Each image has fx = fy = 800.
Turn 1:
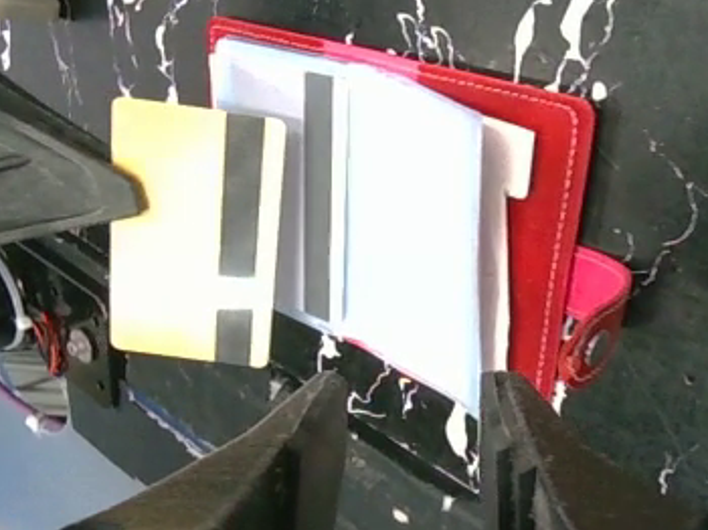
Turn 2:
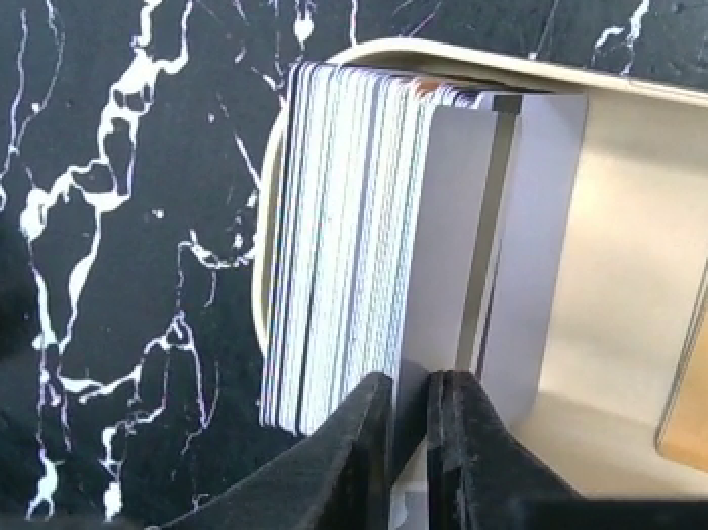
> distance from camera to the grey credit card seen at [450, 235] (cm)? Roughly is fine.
16 cm
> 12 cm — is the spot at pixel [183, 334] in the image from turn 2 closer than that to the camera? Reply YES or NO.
NO
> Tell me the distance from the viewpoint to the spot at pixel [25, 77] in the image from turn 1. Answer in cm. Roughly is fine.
41 cm
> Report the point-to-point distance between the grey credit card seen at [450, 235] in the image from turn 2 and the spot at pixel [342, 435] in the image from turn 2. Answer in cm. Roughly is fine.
6 cm
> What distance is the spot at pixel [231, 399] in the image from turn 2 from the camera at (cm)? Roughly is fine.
27 cm
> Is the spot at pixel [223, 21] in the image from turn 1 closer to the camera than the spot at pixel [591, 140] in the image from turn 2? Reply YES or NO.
NO
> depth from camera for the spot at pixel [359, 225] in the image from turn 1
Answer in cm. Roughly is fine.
26 cm
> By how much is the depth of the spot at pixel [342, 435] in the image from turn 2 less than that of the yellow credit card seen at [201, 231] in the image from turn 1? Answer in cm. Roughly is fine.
16 cm
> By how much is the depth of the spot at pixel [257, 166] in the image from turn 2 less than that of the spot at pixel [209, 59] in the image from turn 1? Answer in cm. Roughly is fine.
6 cm
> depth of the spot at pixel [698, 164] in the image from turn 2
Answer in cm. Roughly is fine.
18 cm
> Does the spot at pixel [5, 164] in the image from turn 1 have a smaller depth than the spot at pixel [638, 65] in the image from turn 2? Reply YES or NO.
NO
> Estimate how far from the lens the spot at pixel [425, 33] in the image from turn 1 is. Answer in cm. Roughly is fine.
24 cm
